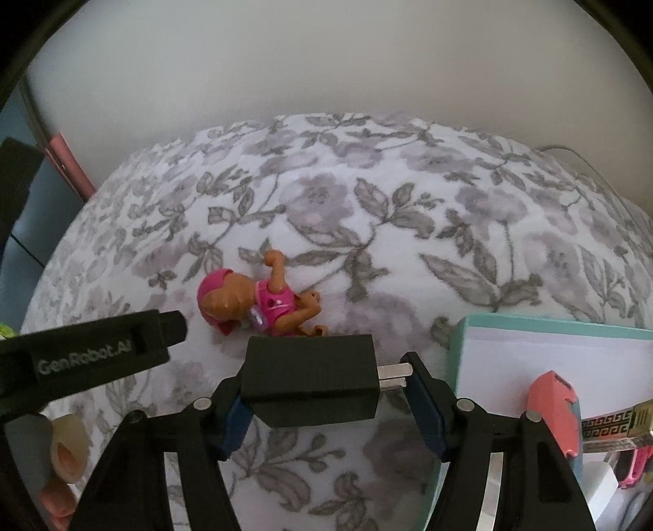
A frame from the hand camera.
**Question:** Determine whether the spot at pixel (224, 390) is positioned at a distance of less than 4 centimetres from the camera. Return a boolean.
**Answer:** false

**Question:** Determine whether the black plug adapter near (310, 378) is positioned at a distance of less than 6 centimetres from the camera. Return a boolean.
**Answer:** false

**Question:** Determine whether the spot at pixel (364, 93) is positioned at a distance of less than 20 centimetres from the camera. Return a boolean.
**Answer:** false

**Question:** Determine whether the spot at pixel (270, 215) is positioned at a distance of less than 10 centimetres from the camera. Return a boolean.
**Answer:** false

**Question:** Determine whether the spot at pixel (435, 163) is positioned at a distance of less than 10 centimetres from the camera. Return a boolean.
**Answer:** false

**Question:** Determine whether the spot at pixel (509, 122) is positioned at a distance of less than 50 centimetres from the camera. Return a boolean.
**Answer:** true

